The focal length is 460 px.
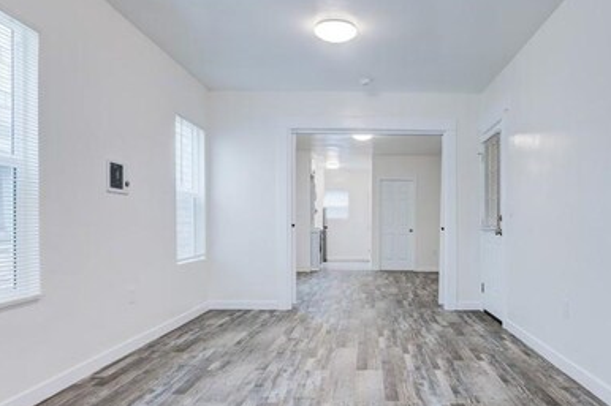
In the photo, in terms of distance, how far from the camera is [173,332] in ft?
13.9

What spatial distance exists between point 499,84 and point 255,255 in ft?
10.3

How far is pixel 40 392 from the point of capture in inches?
104

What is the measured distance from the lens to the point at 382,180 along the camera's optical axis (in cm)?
956

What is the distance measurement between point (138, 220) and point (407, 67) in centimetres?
265

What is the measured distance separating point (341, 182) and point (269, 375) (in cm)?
962

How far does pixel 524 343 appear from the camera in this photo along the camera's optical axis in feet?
11.2

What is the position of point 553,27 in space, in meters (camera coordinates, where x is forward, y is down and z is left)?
(3.04, -1.22, -1.72)

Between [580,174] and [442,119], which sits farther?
[442,119]

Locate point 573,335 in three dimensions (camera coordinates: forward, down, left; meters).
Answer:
(2.61, 0.82, -1.66)

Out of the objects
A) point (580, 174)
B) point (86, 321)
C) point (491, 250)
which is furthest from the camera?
point (491, 250)

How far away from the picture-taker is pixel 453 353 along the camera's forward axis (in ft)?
10.8

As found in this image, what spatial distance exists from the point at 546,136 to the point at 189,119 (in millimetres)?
3358

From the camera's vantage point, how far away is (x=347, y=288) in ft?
22.5

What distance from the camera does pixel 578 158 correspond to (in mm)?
2624

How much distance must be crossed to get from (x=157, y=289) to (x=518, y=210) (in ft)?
10.1

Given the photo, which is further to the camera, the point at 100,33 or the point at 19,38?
the point at 100,33

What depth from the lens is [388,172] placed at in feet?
31.3

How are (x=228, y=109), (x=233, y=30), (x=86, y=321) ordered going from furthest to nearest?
(x=228, y=109) > (x=233, y=30) > (x=86, y=321)

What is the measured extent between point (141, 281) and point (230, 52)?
204 centimetres

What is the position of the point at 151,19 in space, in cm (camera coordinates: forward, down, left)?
(363, -132, 108)

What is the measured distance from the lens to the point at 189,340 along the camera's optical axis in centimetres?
393

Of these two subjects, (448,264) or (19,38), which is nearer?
(19,38)
